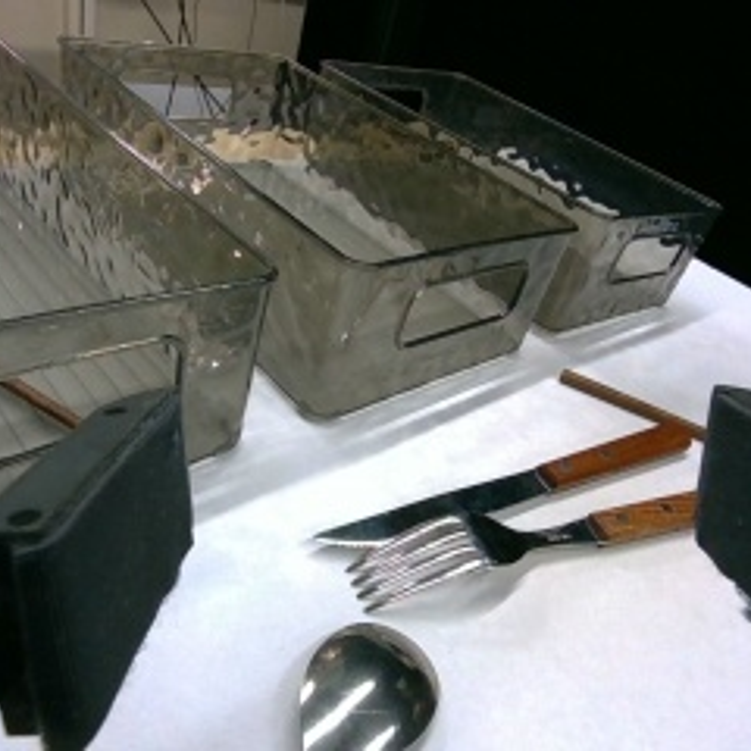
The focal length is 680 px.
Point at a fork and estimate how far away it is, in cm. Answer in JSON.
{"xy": [433, 552], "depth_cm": 23.2}
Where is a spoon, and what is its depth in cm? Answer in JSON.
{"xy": [364, 689], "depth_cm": 19.4}
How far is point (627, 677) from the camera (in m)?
0.222
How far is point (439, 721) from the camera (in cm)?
19.3
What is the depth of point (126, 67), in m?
0.403
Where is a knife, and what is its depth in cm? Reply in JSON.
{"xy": [464, 502], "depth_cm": 26.3}
